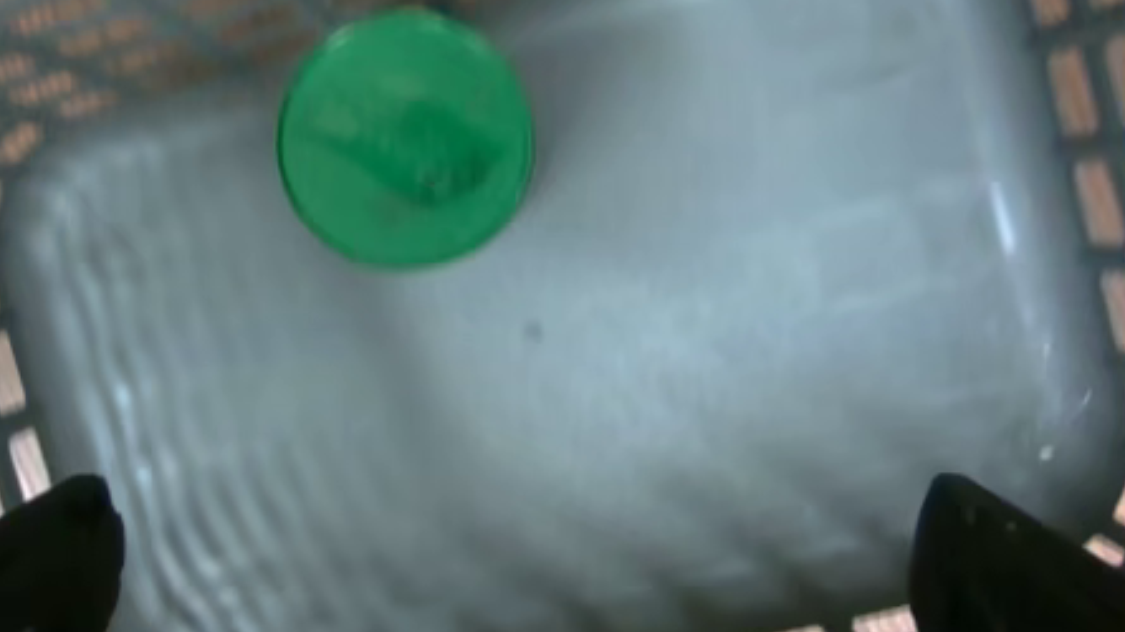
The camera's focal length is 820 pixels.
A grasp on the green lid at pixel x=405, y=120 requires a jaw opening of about 6.4 cm.
